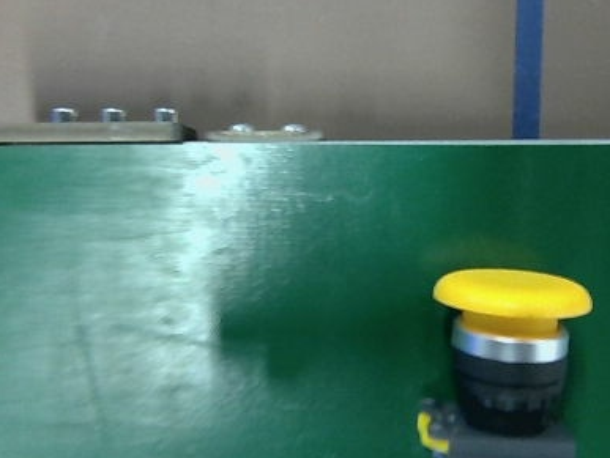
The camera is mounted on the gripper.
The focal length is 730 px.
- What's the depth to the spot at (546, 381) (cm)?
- 19.1 centimetres
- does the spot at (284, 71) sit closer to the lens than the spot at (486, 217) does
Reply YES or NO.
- NO
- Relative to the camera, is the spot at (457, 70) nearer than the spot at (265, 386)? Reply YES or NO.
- NO
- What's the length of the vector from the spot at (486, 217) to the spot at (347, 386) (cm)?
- 6.3 centimetres
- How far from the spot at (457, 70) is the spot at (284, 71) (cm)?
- 6.4 centimetres
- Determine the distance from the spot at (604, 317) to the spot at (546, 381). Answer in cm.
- 3.0 centimetres
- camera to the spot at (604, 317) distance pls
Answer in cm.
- 20.5 centimetres
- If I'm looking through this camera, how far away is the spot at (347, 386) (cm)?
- 21.0 centimetres
